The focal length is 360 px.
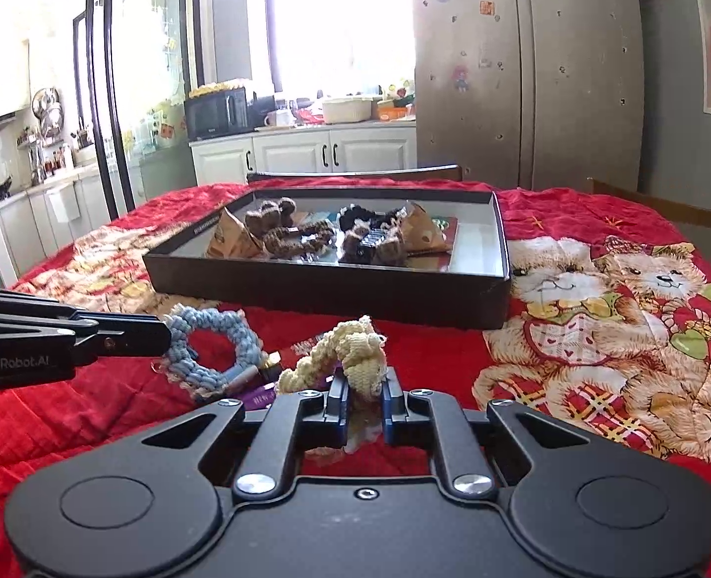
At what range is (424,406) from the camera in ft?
0.306

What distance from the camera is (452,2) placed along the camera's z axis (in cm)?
98.8

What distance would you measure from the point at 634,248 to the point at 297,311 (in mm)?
363

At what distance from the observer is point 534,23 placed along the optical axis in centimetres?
94.1

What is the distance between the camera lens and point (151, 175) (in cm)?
187.7

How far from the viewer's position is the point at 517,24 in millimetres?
963

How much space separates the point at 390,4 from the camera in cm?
166.5

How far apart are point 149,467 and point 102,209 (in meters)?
2.785

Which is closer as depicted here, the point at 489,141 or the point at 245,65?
the point at 489,141

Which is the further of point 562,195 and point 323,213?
point 562,195

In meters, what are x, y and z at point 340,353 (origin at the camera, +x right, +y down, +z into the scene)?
(-0.005, 0.024, 0.135)

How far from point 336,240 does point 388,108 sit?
5.331 ft

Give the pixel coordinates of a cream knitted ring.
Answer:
(349, 359)

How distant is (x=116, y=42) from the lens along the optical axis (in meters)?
1.353

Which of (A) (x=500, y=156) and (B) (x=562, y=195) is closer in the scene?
(B) (x=562, y=195)

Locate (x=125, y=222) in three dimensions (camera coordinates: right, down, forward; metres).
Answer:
(-0.414, -0.118, 0.563)

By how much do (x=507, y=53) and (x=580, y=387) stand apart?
4.262 feet

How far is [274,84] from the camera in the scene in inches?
82.09

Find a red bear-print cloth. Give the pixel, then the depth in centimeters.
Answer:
(617, 322), 22.5 centimeters
